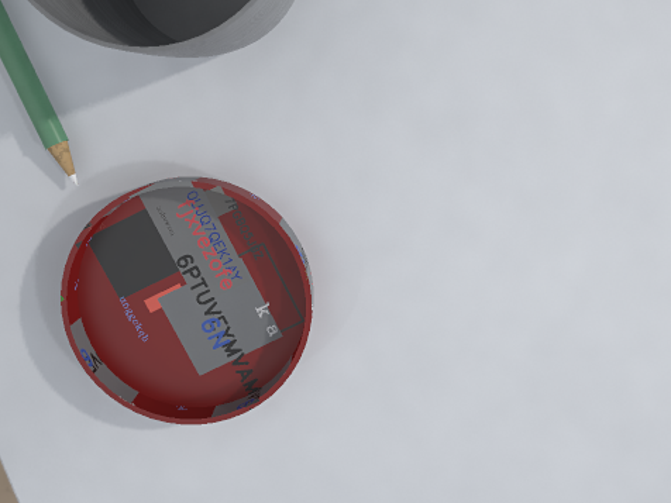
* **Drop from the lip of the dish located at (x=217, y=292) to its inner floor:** 1.3 cm
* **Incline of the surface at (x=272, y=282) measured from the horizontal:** 0 degrees
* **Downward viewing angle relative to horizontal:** 78 degrees
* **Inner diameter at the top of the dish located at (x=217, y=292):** 10.0 cm
